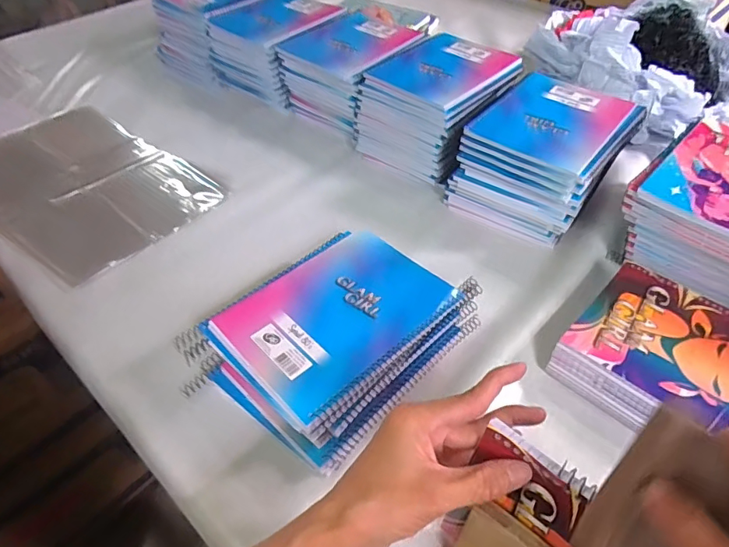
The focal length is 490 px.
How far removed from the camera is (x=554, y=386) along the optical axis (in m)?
0.48

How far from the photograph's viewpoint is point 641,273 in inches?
20.67

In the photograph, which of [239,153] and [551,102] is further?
[239,153]

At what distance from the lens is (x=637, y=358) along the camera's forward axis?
0.46m

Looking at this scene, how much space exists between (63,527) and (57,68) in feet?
2.98

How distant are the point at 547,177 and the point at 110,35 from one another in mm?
1067

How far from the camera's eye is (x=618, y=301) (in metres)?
0.51

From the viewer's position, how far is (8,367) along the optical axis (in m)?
0.69

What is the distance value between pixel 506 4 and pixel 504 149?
0.88 m

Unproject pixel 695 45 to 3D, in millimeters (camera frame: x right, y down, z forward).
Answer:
(533, -366, 787)

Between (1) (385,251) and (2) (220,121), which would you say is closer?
(1) (385,251)

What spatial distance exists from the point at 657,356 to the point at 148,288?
1.780 feet

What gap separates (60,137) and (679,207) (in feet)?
2.81

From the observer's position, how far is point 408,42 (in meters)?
0.79

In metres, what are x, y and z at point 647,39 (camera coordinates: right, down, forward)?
(0.459, -0.380, 0.794)

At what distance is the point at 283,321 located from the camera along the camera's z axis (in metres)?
0.46

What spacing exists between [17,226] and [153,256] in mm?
210

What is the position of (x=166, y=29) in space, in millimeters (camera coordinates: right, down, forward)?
(-378, -466, 933)

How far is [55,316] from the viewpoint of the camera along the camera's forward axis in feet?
1.79

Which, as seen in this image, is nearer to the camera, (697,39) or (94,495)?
(697,39)

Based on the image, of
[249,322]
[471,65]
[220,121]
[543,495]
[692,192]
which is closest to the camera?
[543,495]

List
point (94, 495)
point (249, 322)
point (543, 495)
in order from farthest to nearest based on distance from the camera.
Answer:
point (94, 495) → point (249, 322) → point (543, 495)

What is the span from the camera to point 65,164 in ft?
2.35
